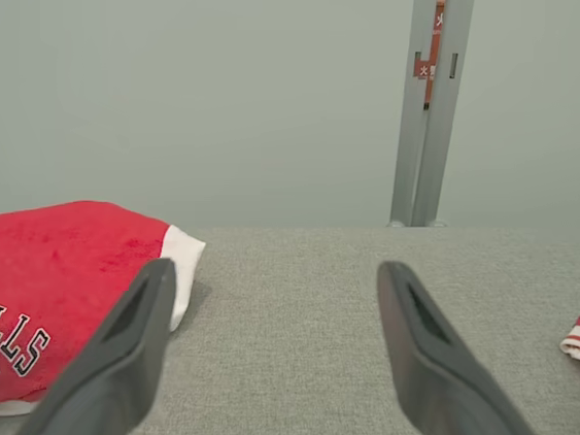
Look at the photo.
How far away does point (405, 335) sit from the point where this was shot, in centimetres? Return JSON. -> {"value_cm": 8.8}
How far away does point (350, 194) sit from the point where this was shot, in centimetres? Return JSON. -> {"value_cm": 81.1}
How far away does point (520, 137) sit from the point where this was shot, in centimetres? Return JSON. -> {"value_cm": 78.6}
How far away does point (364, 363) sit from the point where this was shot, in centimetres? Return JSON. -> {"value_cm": 31.2}
